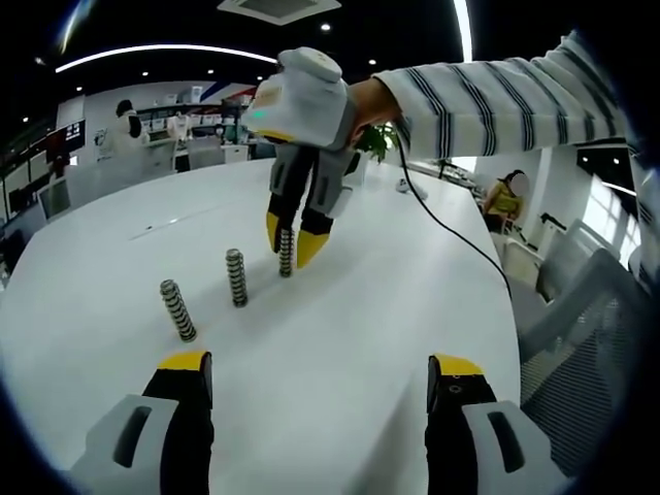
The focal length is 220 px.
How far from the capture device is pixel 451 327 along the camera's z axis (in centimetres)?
19.7

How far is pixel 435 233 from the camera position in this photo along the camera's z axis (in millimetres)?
427

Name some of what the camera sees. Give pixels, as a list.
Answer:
- office chair (588,329)

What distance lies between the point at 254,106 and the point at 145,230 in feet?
1.133

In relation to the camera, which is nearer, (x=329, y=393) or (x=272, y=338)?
(x=329, y=393)

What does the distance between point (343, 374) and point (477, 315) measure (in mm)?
188

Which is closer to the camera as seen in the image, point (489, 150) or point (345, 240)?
point (489, 150)

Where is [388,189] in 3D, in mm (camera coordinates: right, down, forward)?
(234, -251, 756)

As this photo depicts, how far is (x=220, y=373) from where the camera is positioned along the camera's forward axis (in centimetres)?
13.3

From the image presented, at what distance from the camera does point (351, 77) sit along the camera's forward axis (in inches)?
162.78

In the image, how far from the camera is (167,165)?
165.0 centimetres

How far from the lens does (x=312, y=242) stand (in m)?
0.210

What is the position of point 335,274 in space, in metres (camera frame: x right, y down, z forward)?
(0.013, 0.021, 0.261)

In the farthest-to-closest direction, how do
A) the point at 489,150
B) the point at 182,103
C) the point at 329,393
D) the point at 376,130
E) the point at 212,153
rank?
the point at 182,103 → the point at 212,153 → the point at 376,130 → the point at 489,150 → the point at 329,393

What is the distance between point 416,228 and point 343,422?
0.406 meters

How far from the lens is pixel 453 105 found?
137mm

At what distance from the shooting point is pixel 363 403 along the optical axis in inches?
5.02

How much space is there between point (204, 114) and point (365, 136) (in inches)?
221.84
